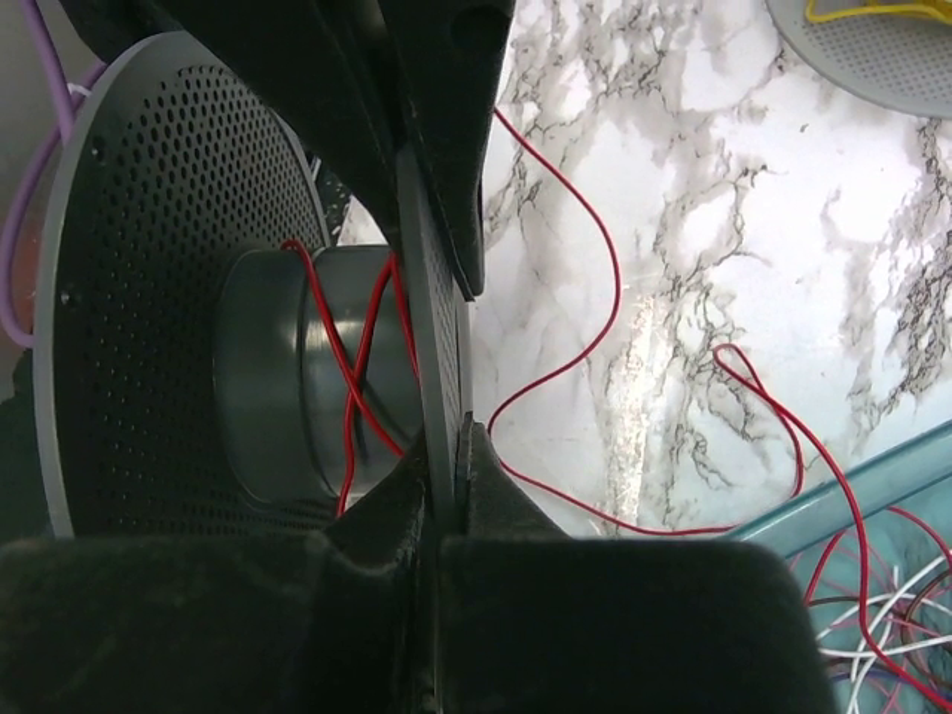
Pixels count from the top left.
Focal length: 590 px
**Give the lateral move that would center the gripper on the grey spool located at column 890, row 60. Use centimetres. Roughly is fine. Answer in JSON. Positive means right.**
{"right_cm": 23}

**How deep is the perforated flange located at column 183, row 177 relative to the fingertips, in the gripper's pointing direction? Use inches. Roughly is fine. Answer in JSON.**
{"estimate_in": 2}

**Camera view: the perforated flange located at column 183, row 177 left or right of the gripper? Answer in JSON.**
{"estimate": "left"}

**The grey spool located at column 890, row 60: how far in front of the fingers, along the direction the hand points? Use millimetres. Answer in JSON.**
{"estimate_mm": 246}

